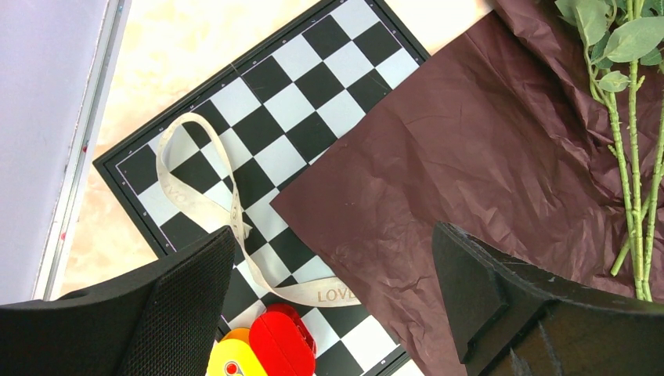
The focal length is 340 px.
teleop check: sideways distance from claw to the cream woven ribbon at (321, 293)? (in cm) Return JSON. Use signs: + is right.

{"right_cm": -1.4}

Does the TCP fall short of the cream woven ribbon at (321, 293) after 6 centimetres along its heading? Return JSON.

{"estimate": false}

